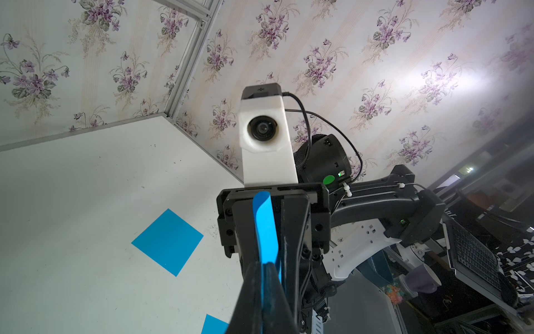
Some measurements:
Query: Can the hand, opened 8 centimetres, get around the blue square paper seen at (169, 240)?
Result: nope
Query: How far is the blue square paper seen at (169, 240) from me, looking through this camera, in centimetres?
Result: 45.5
